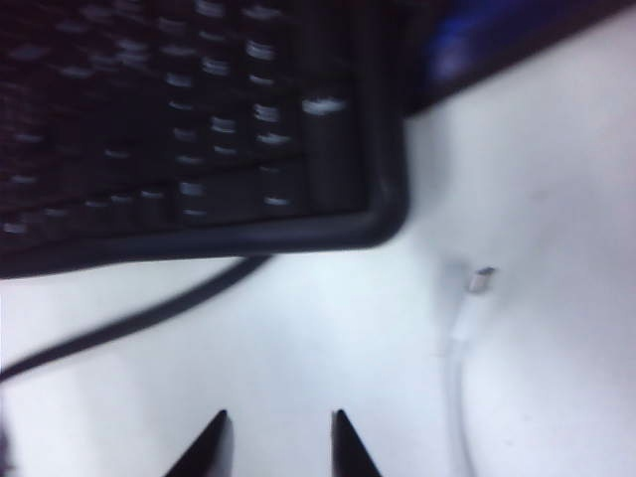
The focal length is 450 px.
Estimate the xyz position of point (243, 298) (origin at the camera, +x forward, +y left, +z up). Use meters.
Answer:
(0.204, 0.036, -0.028)

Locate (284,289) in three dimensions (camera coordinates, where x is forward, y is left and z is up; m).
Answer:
(0.192, 0.017, -0.022)

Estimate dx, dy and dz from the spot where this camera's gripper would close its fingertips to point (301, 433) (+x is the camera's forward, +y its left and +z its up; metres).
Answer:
(0.098, 0.001, -0.047)

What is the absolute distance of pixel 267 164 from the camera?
149mm

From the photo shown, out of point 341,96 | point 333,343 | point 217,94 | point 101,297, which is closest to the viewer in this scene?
point 341,96

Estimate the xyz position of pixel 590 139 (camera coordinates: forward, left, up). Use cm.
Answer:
(13.3, -7.8, 2.8)

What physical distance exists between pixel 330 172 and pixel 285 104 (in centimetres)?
2.6

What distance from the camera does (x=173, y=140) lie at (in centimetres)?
17.1

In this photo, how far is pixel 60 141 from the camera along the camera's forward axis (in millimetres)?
210

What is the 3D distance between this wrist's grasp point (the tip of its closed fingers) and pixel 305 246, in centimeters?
6.6

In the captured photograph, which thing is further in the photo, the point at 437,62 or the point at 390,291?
the point at 390,291

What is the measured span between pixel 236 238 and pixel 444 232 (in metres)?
0.07

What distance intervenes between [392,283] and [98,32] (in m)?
0.15

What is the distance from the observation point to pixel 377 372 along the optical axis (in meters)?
0.17

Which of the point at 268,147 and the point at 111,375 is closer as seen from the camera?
the point at 268,147

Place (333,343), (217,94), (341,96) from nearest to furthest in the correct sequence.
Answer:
(341,96) < (217,94) < (333,343)

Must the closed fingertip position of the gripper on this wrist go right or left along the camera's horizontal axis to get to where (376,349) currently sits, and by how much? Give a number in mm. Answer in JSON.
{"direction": "right", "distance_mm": 29}

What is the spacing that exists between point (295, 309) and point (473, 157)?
0.09m

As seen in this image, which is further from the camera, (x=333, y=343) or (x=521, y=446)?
(x=333, y=343)

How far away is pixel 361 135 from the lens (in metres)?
0.13

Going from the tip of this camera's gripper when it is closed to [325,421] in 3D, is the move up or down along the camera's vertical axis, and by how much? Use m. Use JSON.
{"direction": "down", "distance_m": 0.039}

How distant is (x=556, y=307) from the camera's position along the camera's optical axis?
141 mm

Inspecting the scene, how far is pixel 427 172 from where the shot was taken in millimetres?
157

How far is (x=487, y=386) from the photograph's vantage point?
0.503 ft

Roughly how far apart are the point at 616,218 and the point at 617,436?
0.07m

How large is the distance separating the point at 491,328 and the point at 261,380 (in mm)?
104

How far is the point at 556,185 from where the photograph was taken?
138mm
